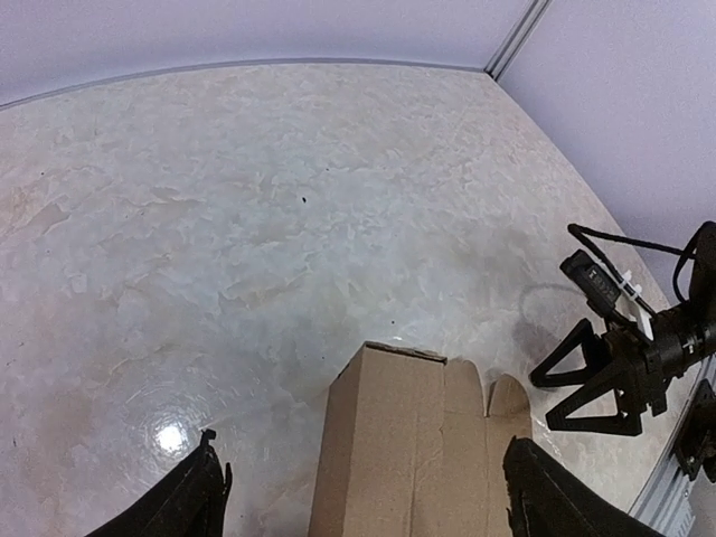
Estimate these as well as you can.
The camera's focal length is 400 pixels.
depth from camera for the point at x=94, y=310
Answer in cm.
25.0 cm
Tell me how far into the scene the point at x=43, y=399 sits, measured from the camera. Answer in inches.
8.0 in
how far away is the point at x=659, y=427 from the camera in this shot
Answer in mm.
379 mm
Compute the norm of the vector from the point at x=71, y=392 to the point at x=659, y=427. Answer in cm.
62.3 cm
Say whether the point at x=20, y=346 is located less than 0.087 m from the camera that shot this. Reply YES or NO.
NO
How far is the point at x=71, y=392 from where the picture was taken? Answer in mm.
214 mm
